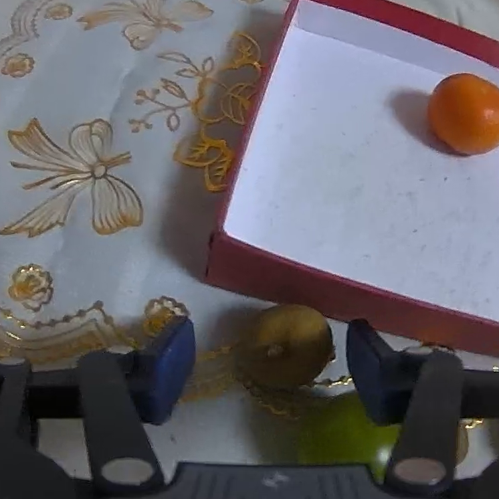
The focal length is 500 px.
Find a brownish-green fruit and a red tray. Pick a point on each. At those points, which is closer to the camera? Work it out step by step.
Brownish-green fruit: pixel (287, 344), depth ≈ 15.3 cm
Red tray: pixel (347, 215), depth ≈ 21.6 cm
Compare the depths: 15.3 < 21.6
Closer to the camera: brownish-green fruit
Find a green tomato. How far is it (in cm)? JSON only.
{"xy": [340, 432], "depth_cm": 13.5}
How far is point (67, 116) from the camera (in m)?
0.215
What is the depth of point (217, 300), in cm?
18.1
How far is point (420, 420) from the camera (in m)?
0.073
